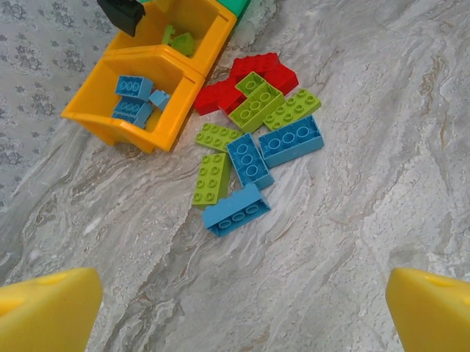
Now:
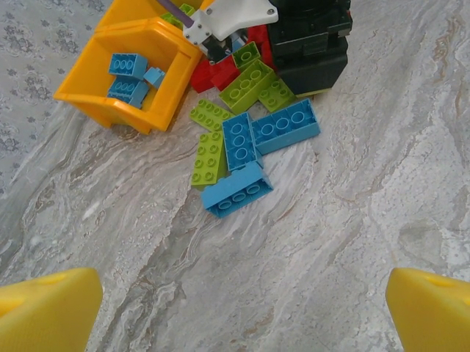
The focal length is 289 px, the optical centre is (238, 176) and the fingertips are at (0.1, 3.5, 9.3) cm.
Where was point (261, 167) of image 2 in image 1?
[260, 189]
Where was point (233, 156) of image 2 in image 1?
[244, 173]
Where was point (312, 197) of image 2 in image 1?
[308, 219]
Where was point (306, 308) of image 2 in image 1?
[301, 326]
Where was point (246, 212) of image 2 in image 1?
[244, 232]
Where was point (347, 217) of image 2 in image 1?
[341, 239]
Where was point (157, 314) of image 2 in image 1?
[155, 330]
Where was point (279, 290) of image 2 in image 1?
[275, 309]
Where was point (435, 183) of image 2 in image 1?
[422, 209]
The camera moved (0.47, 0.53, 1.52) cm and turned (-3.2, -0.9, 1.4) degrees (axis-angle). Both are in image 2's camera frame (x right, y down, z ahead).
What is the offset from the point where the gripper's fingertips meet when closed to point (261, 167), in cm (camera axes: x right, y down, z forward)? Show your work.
Same point in image 1: (260, 189)
Lens distortion: small
Without the rotation = (260, 189) rotated by (3.2, 0.9, -1.4) degrees = (265, 172)
Disparity in y = 172 − 167 = 5 px, too small to triangulate
Depth by eye ≈ 29.2 cm
Right of the camera = (x − centre x) × depth ÷ focal length = (261 − 238) × 29.2 ÷ 289 = 2.3 cm
Down from the camera = (y − centre y) × depth ÷ focal length = (167 − 176) × 29.2 ÷ 289 = -0.9 cm
Offset = (right, down, depth) − fingertips = (2.3, -0.9, 29.2) − (0.1, 3.5, 9.3) = (2.2, -4.4, 19.9) cm
Would closing now pinch that exact spot? no
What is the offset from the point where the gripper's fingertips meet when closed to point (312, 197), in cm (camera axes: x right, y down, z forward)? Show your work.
Same point in image 1: (308, 219)
Lens distortion: small
Without the rotation = (308, 219) rotated by (3.2, 0.9, -1.4) degrees = (313, 201)
Disparity in y = 201 − 197 = 4 px, too small to triangulate
Depth by eye ≈ 26.4 cm
Right of the camera = (x − centre x) × depth ÷ focal length = (312 − 238) × 26.4 ÷ 289 = 6.8 cm
Down from the camera = (y − centre y) × depth ÷ focal length = (197 − 176) × 26.4 ÷ 289 = 1.9 cm
Offset = (right, down, depth) − fingertips = (6.8, 1.9, 26.4) − (0.1, 3.5, 9.3) = (6.7, -1.6, 17.1) cm
Would closing now pinch that exact spot? no
